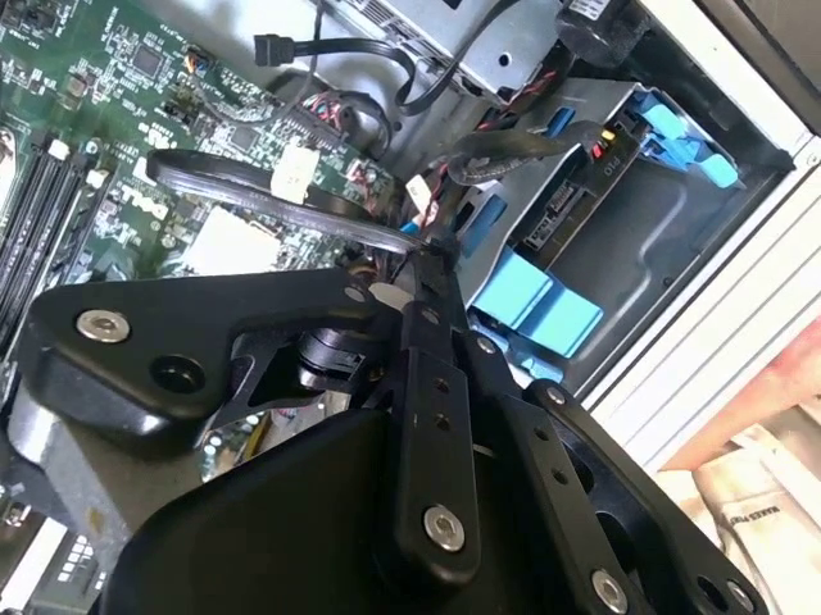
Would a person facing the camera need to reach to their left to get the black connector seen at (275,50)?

No

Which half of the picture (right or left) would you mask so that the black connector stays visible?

Right

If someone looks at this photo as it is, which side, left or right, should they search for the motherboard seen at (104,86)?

Left

